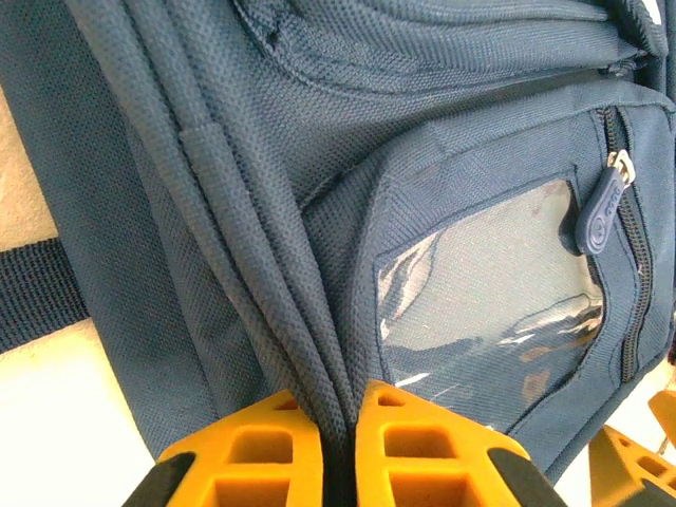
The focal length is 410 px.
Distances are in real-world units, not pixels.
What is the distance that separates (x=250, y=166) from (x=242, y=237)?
1.2 centimetres

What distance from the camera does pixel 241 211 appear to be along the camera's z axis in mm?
68

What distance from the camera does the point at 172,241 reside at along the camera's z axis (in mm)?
95

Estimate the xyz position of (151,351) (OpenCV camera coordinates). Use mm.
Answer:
(-50, 27, 112)

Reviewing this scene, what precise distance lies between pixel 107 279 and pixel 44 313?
0.80 inches

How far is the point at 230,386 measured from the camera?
0.350ft

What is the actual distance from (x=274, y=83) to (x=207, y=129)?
34 millimetres

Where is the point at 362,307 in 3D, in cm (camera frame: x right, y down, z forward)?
(0.6, 1.2, 8.6)

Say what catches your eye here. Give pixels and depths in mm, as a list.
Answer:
- dark strap (37, 290): 106 mm

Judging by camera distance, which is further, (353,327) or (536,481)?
(353,327)

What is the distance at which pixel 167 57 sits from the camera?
0.200 ft

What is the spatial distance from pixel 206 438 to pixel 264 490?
0.047 feet

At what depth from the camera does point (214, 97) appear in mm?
65

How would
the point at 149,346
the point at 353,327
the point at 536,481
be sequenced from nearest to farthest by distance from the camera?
the point at 536,481 < the point at 353,327 < the point at 149,346

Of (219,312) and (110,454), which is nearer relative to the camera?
(219,312)

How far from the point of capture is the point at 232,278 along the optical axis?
2.83 inches

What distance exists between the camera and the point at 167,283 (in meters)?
0.106

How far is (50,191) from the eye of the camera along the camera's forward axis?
3.88 inches
